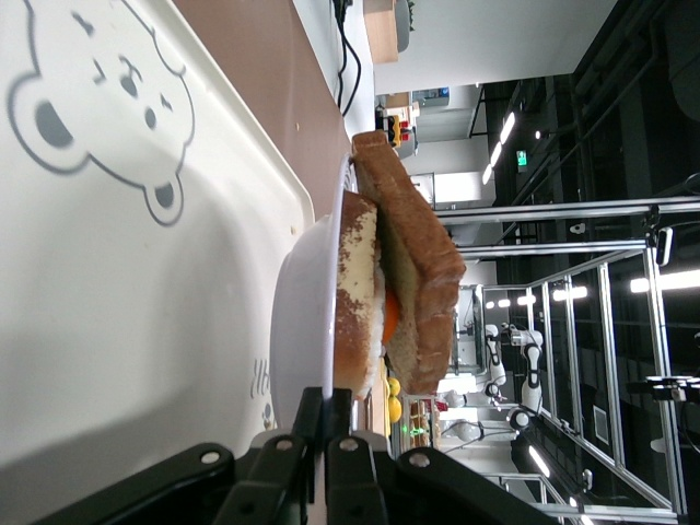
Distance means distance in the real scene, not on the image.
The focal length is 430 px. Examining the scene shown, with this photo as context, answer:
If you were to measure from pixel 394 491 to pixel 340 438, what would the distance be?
0.022 m

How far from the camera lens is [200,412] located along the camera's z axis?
251 millimetres

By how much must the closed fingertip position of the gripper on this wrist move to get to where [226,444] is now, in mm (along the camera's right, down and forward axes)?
(-74, 56, 117)

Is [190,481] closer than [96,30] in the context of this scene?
Yes

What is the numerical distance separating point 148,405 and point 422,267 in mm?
147

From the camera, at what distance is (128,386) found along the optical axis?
0.625ft

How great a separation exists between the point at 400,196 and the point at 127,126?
0.132 m

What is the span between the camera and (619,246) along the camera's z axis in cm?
189.8

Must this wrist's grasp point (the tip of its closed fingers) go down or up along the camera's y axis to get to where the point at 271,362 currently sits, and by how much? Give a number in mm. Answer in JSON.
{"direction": "up", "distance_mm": 20}

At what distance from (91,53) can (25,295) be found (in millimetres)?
105

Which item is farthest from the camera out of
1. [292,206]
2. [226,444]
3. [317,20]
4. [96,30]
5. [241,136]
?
[317,20]

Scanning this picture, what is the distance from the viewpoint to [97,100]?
17.9cm

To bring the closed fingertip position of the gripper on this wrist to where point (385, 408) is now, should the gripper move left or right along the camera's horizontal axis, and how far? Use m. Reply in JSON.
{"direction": "right", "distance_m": 0.097}

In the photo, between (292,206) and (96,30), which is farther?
(292,206)

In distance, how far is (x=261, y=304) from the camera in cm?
35.6

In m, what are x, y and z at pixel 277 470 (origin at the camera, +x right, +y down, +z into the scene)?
(-0.019, 0.052, 0.107)

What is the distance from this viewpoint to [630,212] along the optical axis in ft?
4.271

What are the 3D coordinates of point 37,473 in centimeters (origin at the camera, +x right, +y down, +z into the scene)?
(-10.8, 7.0, 14.4)

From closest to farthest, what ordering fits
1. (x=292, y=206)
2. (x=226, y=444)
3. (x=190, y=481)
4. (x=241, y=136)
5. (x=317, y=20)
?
1. (x=190, y=481)
2. (x=226, y=444)
3. (x=241, y=136)
4. (x=292, y=206)
5. (x=317, y=20)

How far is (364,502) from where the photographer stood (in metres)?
0.089

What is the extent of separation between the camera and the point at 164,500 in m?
0.096

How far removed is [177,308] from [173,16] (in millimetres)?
158

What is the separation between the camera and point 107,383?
0.585 ft

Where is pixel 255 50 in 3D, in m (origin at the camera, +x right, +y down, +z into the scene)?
(-0.086, -0.190, 0.369)

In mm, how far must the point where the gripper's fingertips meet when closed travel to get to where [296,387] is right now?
20

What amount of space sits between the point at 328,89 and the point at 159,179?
1.710 ft

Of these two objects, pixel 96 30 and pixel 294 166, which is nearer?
pixel 96 30
